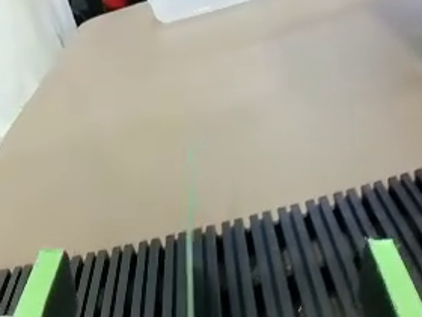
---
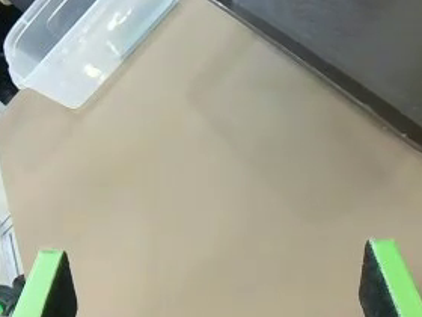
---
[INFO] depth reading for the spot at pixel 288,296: 0.430 m
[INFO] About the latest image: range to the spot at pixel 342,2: 0.444 m
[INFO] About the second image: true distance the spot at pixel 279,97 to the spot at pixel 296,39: 0.093 m
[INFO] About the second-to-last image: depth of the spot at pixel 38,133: 0.568 m
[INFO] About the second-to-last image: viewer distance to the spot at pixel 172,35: 0.753 m
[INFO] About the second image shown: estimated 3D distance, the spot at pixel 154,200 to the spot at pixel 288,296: 0.214 m
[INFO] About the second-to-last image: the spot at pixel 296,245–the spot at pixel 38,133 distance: 0.385 m
